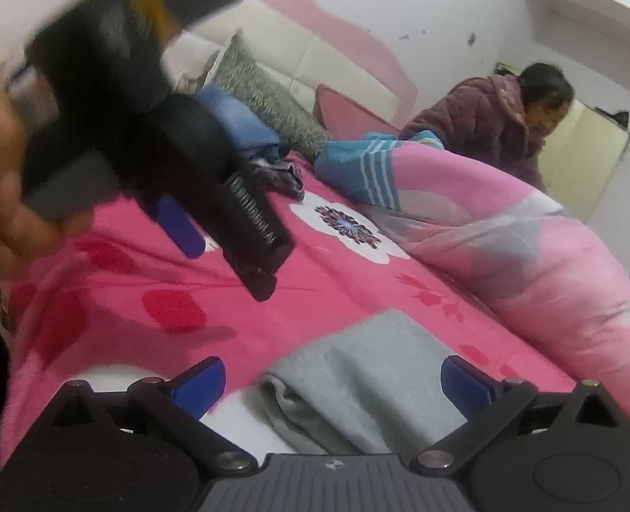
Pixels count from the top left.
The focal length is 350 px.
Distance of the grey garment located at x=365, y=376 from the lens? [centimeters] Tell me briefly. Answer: Estimated at 19.1 centimetres.
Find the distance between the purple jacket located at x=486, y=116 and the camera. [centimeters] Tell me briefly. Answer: Depth: 79.6 centimetres.
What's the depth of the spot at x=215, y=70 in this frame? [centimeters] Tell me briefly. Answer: That's 78.8 centimetres.
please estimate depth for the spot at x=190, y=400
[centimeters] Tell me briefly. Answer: 9.7 centimetres, roughly.
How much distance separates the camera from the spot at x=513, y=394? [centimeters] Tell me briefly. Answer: Close to 7.4 centimetres.
